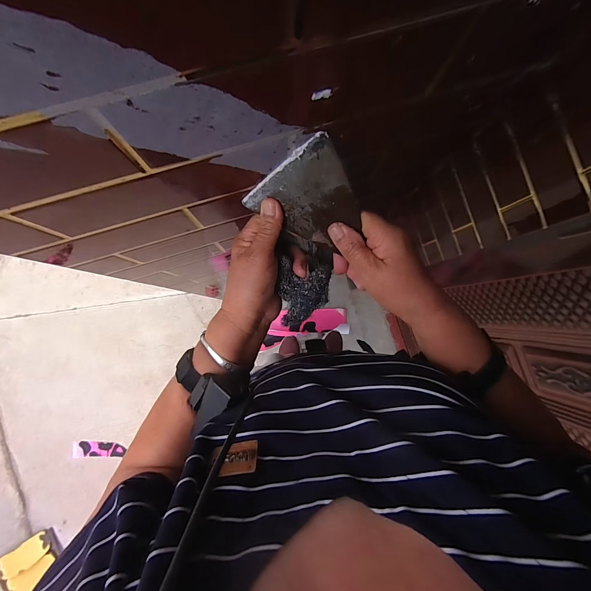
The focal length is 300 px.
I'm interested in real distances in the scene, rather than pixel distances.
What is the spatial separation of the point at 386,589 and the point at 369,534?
2.2cm

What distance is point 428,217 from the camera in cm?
69.0

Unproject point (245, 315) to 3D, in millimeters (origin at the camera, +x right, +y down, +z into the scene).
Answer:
(-48, 19, 288)

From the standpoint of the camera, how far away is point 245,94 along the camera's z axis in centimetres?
15.7

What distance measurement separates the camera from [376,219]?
26.3cm

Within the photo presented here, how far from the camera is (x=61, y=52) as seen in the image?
109 mm

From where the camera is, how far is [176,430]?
0.918 ft

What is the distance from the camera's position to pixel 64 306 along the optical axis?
70.57 inches

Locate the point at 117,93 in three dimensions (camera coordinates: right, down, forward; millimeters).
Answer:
(-79, -90, 133)

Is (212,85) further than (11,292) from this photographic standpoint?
No

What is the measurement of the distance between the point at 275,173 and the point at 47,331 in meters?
2.137

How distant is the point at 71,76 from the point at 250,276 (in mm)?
182

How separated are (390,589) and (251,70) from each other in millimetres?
258

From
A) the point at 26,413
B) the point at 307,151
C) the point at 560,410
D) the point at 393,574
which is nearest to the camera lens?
the point at 393,574

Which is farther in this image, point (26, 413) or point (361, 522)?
point (26, 413)

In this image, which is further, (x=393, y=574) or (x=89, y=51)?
(x=393, y=574)

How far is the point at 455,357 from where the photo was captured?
27.3 cm

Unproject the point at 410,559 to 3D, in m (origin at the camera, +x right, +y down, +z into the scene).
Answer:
(0.057, 0.131, 0.149)

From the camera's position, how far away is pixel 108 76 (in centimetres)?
12.4

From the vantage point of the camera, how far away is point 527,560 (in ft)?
0.456

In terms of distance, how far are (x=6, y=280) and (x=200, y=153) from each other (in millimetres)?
2413

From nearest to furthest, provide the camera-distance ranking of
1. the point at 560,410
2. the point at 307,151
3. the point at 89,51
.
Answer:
the point at 89,51 < the point at 307,151 < the point at 560,410

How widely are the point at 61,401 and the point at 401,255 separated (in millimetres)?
2204
